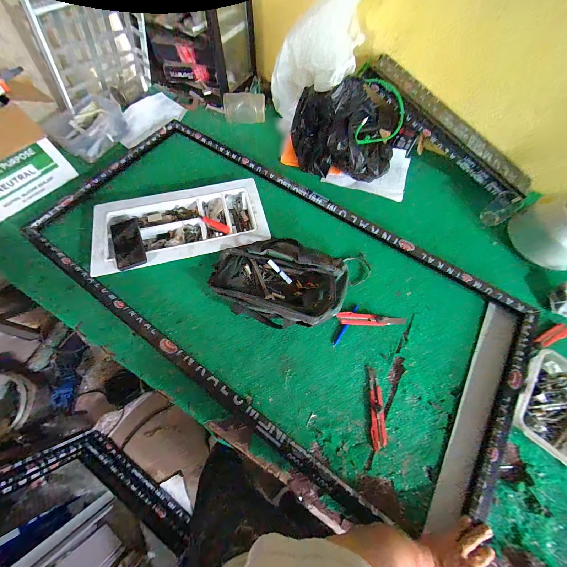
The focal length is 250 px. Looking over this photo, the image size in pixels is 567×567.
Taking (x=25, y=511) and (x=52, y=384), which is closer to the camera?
(x=25, y=511)

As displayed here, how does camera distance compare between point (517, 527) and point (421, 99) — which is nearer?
point (517, 527)

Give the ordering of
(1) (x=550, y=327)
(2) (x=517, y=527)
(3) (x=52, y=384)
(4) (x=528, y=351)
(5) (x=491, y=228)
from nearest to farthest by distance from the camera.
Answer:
1. (2) (x=517, y=527)
2. (4) (x=528, y=351)
3. (1) (x=550, y=327)
4. (5) (x=491, y=228)
5. (3) (x=52, y=384)

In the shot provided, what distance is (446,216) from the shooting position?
3.295ft

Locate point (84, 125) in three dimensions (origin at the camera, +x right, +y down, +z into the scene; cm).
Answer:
(-72.2, -57.0, 89.8)

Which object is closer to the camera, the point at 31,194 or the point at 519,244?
the point at 31,194

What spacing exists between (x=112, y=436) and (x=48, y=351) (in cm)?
53.1

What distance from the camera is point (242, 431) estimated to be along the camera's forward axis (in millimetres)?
564

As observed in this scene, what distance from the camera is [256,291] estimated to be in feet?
2.294

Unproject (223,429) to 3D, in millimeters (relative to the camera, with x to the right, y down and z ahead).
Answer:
(-137, 337, 573)

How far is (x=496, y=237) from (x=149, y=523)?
161.8 cm

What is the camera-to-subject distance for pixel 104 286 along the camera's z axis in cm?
68.1

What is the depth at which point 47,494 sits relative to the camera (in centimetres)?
88.6

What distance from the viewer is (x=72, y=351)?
1.231 metres

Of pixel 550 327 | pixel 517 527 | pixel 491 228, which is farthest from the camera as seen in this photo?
pixel 491 228

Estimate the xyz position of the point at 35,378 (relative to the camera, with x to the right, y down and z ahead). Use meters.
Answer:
(-1.131, 0.432, 1.133)

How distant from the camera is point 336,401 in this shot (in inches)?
23.62

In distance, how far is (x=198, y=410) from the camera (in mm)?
586

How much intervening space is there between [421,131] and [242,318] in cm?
85.2

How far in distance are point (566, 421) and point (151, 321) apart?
41.12 inches

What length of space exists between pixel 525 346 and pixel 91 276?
1.160m

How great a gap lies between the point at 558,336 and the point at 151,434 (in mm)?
1536

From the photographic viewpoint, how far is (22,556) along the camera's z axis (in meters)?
0.763
